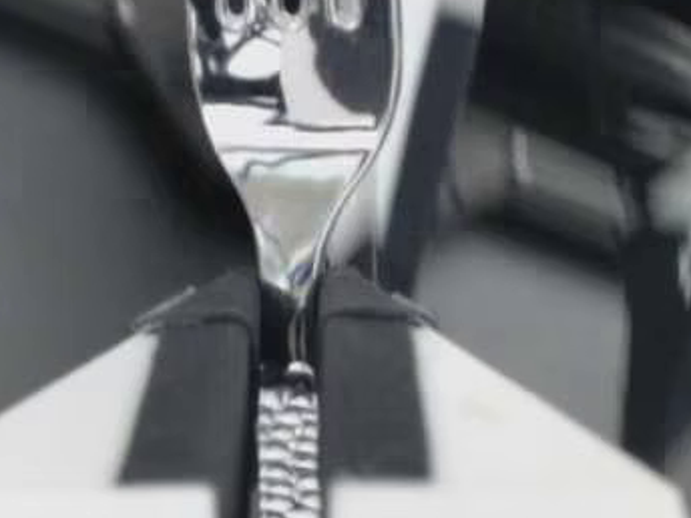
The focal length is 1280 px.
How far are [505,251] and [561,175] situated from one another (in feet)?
0.178

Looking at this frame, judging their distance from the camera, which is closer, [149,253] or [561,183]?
[149,253]

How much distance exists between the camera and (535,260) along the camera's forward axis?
23.98 inches

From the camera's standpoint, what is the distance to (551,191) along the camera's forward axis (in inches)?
24.28

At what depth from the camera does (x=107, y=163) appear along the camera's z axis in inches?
21.13

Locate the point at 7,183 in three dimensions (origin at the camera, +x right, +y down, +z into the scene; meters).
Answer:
(-0.136, -0.031, 0.511)

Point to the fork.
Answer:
[290,55]

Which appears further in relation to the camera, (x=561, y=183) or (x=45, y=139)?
(x=561, y=183)

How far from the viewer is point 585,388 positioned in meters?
0.579

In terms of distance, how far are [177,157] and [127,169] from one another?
0.025 meters

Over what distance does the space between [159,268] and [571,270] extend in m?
0.206

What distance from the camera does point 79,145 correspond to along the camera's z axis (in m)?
0.536

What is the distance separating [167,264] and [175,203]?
3.1 centimetres

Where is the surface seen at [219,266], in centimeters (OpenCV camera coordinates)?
(-5.2, 0.3, 53.3)

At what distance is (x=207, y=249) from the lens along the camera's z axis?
535 mm

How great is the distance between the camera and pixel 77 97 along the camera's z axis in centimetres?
54.8

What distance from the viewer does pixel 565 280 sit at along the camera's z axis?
0.611 m
